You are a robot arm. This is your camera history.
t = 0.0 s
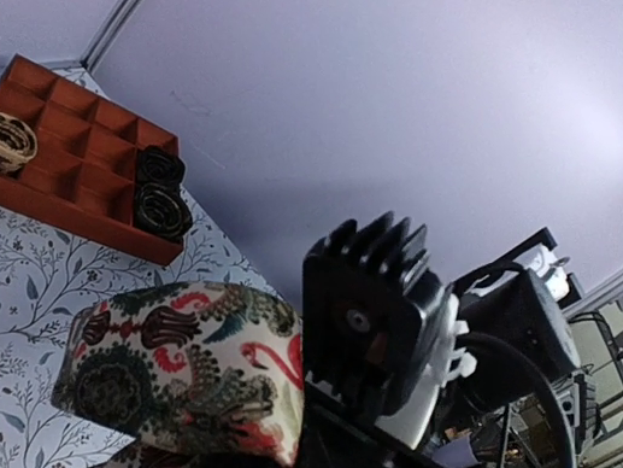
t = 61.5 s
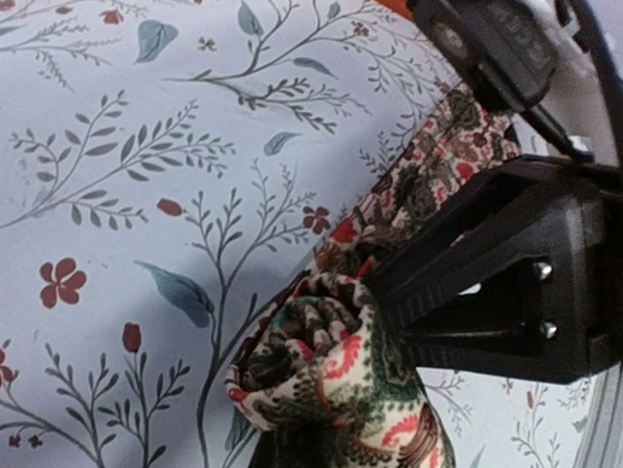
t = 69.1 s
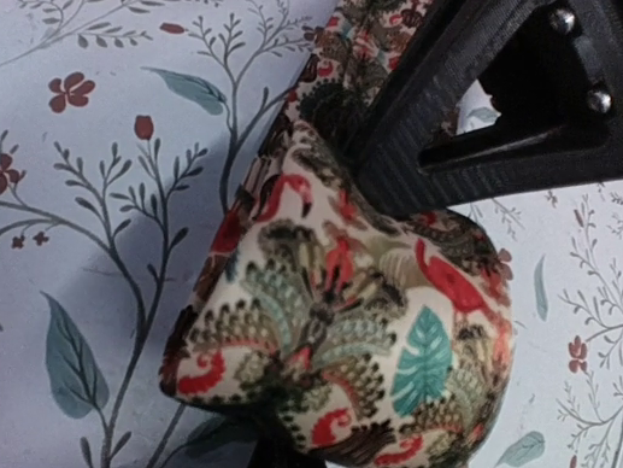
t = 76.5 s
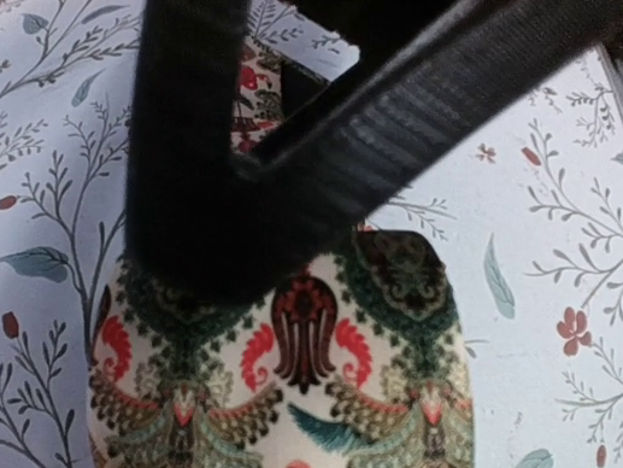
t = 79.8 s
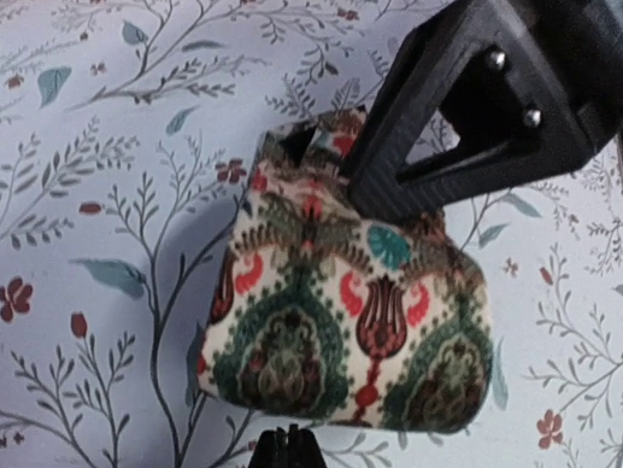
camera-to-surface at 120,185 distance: 0.159 m
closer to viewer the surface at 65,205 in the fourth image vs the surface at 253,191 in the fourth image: the surface at 253,191 in the fourth image
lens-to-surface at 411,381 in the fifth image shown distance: 0.095 m
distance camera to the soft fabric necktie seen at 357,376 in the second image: 0.081 m
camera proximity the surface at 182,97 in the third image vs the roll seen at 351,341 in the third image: the roll seen at 351,341 in the third image
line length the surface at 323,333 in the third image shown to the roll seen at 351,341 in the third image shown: 0.005 m
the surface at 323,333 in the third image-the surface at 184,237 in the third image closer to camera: the surface at 323,333 in the third image
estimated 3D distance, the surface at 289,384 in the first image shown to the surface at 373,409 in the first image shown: 0.091 m
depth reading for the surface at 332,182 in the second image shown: 0.189 m
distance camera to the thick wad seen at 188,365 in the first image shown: 0.086 m
